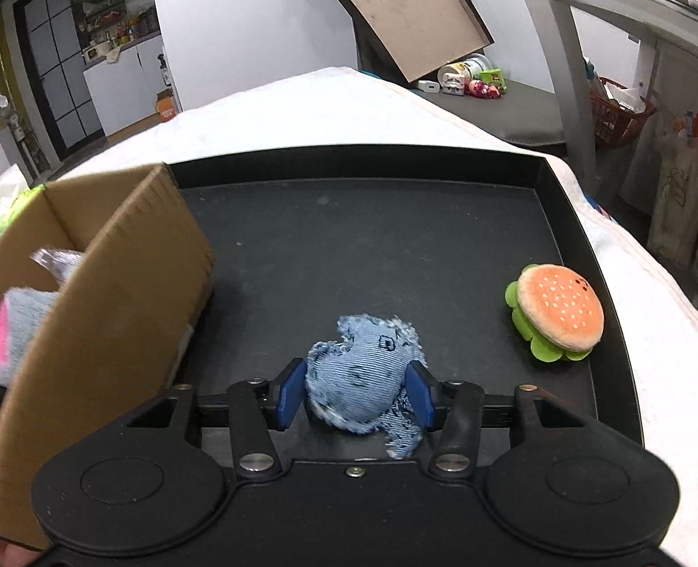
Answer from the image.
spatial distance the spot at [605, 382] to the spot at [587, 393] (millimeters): 13
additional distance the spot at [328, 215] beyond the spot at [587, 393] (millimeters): 115
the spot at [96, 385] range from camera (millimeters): 107
